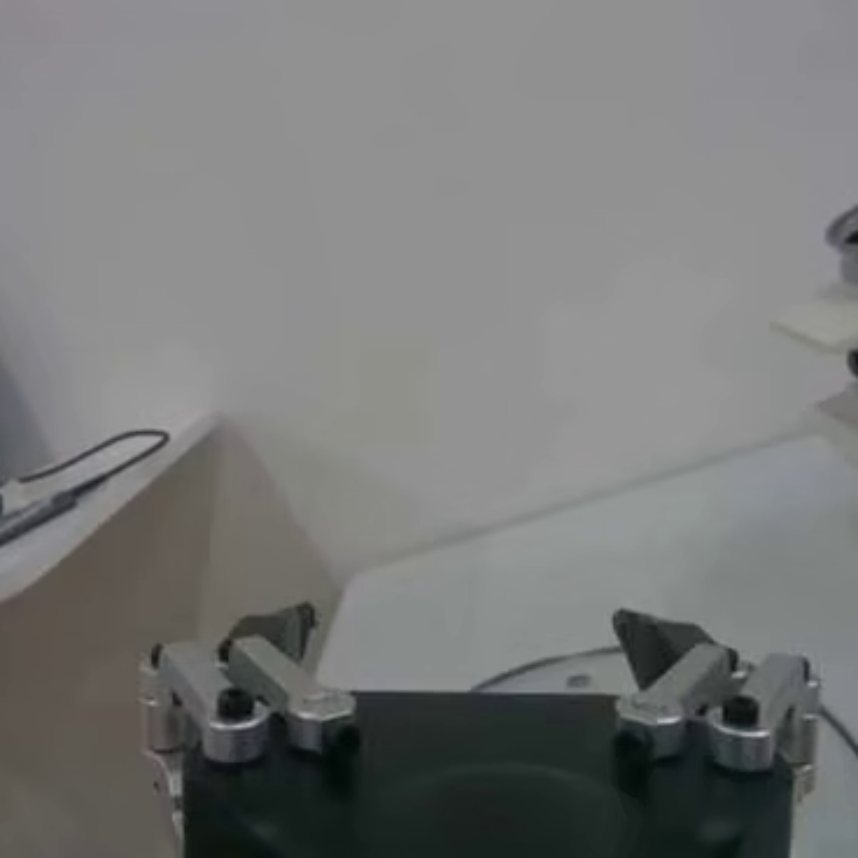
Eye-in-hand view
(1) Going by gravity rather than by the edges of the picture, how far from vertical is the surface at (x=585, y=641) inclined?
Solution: 90 degrees
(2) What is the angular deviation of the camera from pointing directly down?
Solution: 74 degrees
